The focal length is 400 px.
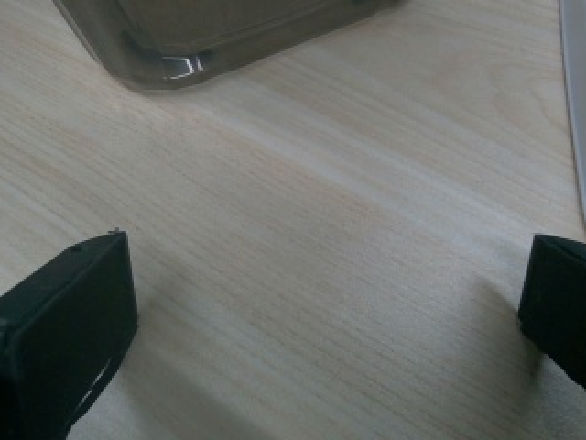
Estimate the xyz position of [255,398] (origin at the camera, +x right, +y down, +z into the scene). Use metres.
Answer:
(-0.008, 0.040, 0.088)

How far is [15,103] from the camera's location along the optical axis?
0.416ft

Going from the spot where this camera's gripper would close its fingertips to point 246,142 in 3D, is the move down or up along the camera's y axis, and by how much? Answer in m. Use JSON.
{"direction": "up", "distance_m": 0.030}

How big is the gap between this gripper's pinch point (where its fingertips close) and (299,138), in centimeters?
3.3

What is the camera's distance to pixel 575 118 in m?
0.123

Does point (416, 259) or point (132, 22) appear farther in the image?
point (132, 22)

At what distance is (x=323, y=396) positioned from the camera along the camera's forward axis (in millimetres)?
88

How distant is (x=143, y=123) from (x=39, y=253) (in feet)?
0.157

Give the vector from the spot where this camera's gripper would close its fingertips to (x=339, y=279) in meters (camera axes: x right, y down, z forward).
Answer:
(0.004, 0.009, -0.012)

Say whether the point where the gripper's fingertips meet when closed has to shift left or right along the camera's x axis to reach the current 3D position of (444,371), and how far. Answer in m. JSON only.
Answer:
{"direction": "right", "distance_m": 0.026}

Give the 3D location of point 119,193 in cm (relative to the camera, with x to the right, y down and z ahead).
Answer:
(-4.9, -0.7, 11.2)

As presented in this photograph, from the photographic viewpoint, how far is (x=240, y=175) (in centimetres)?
11.5

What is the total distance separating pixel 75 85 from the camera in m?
0.131

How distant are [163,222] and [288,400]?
0.056 m

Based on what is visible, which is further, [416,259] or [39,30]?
[39,30]

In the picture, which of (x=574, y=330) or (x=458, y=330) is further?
(x=458, y=330)

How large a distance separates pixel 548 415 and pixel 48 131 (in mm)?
153

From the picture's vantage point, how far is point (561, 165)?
0.117 metres

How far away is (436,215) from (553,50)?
0.084 meters

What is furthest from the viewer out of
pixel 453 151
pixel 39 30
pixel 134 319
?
pixel 39 30

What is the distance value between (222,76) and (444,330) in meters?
0.103

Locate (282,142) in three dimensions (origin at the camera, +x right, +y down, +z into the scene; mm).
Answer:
(-3, -23, 120)

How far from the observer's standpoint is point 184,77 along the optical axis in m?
0.129

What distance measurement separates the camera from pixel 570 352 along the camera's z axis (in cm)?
7.2

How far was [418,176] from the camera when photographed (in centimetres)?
11.5

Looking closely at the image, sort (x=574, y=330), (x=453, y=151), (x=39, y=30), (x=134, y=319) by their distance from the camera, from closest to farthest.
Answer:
(x=574, y=330) → (x=134, y=319) → (x=453, y=151) → (x=39, y=30)

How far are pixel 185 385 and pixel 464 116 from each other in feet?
0.363
